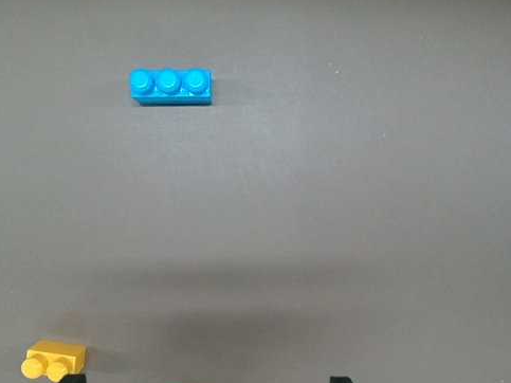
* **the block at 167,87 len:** 92 mm.
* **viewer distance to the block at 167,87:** 469 mm.
